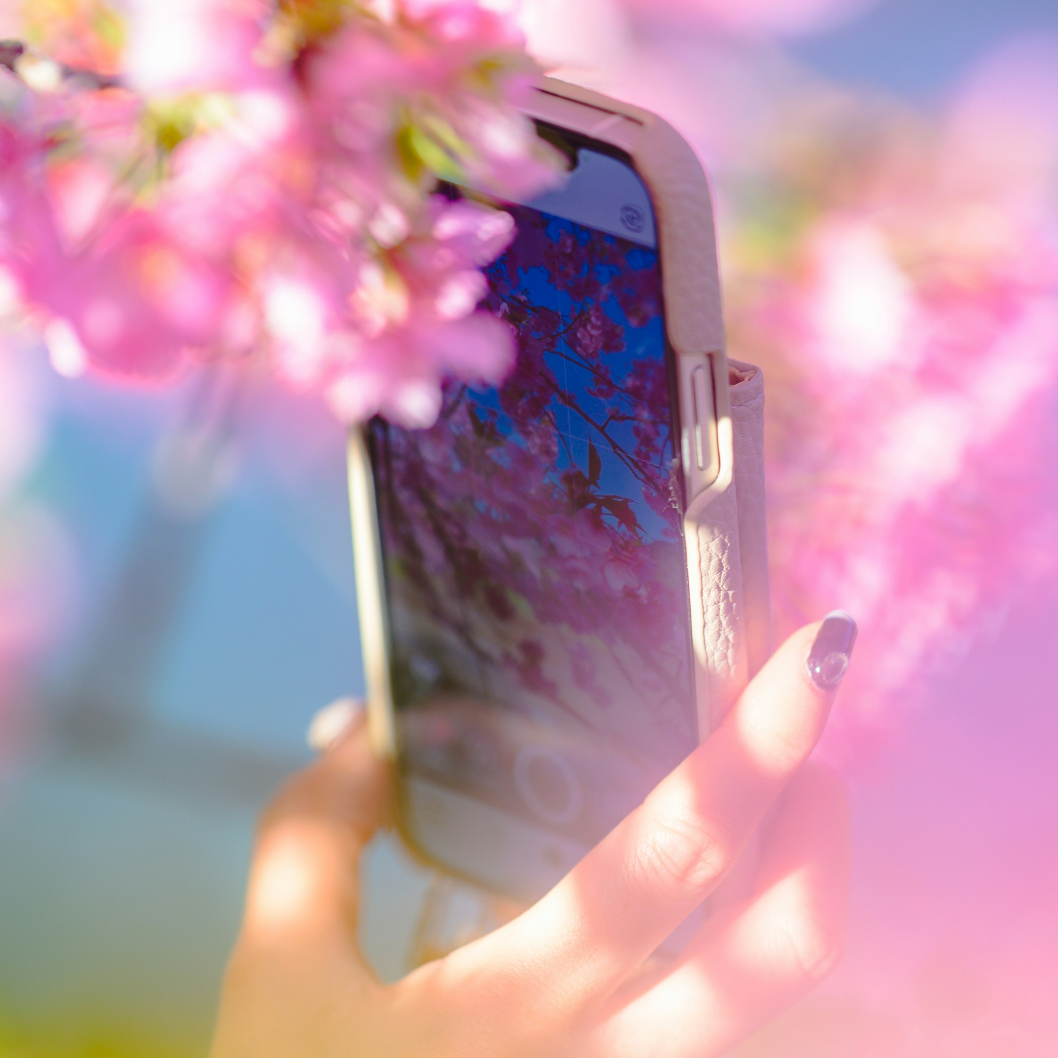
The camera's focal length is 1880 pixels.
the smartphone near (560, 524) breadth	67 mm
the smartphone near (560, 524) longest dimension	143 mm
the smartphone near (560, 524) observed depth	341 mm
